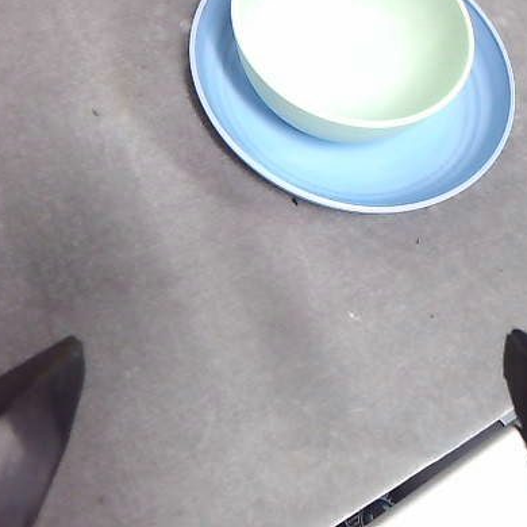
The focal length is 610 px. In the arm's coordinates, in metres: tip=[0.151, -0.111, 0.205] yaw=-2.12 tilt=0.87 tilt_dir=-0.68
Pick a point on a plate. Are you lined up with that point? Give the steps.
Plate: pixel (411, 169)
Spot straight below the gripper: (237, 459)
Offset right in the image: about 0.096 m
Offset up in the image: about 0.159 m
Image right, in the arm's axes = (cos(yaw), sin(yaw)) = (cos(-2.12), sin(-2.12)) = (-0.522, -0.853)
Image up, in the arm's axes = (-sin(yaw), cos(yaw)) = (0.853, -0.522)
Move = offset right * image right + offset up * image up = 0.096 * (-0.522, -0.853) + 0.159 * (0.853, -0.522) = (0.086, -0.165) m
Goal = tip + move = (0.151, -0.111) + (0.086, -0.165) = (0.237, -0.276) m
Length of the move = sqrt(0.086^2 + (-0.165)^2) = 0.186 m
Lined up (within 0.02 m)? 0.186 >= 0.02, so no
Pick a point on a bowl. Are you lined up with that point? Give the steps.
Bowl: pixel (354, 30)
Spot straight below the gripper: (237, 459)
Offset right in the image: about 0.063 m
Offset up in the image: about 0.255 m
Image right, in the arm's axes = (cos(yaw), sin(yaw)) = (cos(-2.12), sin(-2.12)) = (-0.522, -0.853)
Image up, in the arm's axes = (-sin(yaw), cos(yaw)) = (0.853, -0.522)
Move = offset right * image right + offset up * image up = 0.063 * (-0.522, -0.853) + 0.255 * (0.853, -0.522) = (0.185, -0.187) m
Goal = tip + move = (0.151, -0.111) + (0.185, -0.187) = (0.336, -0.298) m
Length of the move = sqrt(0.185^2 + (-0.187)^2) = 0.263 m
Lined up (within 0.02 m)? 0.263 >= 0.02, so no
